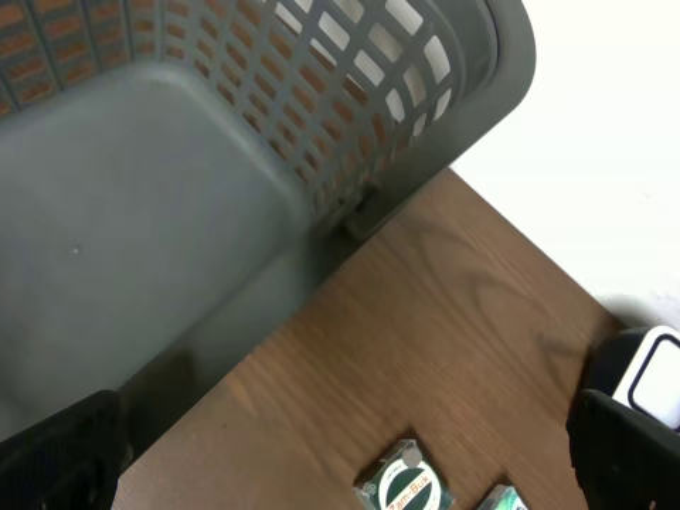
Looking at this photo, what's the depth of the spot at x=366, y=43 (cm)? 28.8
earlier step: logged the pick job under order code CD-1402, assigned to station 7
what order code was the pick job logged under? the pick job was logged under order code CD-1402.
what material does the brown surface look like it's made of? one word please wood
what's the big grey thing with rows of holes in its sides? a plastic basket
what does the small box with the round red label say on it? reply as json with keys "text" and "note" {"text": "Zam-Buk", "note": "the round label is green and white, not red"}
